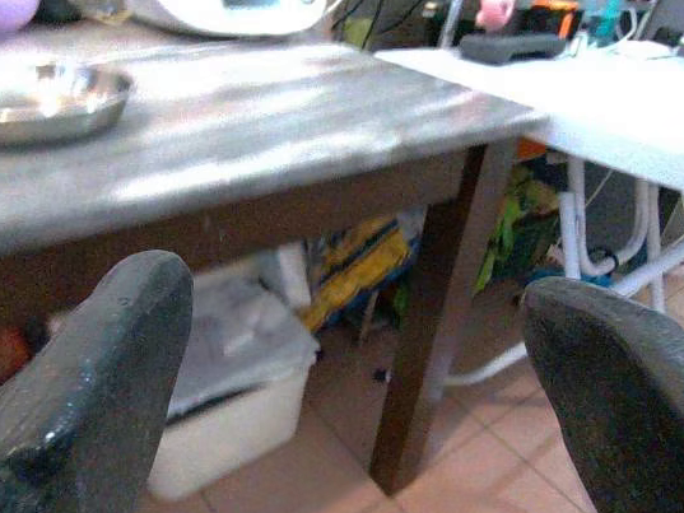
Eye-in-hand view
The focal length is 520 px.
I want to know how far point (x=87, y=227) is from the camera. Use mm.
Around 297 mm.
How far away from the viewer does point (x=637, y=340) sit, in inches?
2.8 in or so.
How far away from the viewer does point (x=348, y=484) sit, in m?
It's 0.938 m away.
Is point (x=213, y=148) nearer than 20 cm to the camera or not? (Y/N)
N
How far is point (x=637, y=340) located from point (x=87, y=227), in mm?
296 mm
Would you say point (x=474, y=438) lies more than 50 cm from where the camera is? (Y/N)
Y
